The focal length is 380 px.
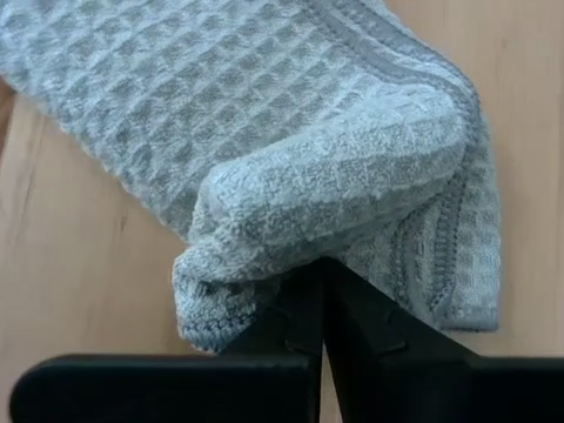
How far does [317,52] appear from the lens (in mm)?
114

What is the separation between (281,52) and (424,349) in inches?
3.50

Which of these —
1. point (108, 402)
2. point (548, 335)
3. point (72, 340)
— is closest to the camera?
point (108, 402)

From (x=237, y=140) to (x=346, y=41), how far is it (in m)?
0.046

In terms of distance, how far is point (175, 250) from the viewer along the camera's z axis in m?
0.102

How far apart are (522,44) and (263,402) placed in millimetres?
152

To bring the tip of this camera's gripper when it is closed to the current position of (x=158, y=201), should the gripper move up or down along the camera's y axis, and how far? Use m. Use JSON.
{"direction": "up", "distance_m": 0.023}

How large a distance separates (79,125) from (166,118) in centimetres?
2.2

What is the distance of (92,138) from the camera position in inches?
3.84

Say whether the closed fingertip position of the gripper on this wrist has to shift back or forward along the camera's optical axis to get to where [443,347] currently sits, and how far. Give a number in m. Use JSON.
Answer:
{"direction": "back", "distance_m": 0.050}

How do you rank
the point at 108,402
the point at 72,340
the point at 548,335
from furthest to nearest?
the point at 548,335
the point at 72,340
the point at 108,402

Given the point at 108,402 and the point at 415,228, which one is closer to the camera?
the point at 108,402

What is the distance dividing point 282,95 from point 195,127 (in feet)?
0.087

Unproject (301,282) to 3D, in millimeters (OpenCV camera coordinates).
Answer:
(4, 16, 86)

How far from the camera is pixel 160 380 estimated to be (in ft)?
0.113

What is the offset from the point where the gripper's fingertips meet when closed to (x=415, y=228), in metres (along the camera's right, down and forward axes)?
(0.028, -0.016, 0.002)

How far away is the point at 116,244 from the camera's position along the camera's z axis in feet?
0.324

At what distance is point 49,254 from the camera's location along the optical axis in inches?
3.75

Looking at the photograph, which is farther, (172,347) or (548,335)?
(548,335)

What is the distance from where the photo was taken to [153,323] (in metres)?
0.099

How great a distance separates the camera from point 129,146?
0.099m

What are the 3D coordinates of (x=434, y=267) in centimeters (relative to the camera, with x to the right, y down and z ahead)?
(4.4, 1.6, 11.0)

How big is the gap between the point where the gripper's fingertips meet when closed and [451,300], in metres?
0.039

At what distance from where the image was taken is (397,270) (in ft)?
0.358

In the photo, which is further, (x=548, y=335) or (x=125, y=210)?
(x=548, y=335)

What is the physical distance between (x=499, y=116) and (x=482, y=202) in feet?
0.116

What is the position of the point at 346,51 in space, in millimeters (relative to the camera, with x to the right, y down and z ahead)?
(19, -48, 115)
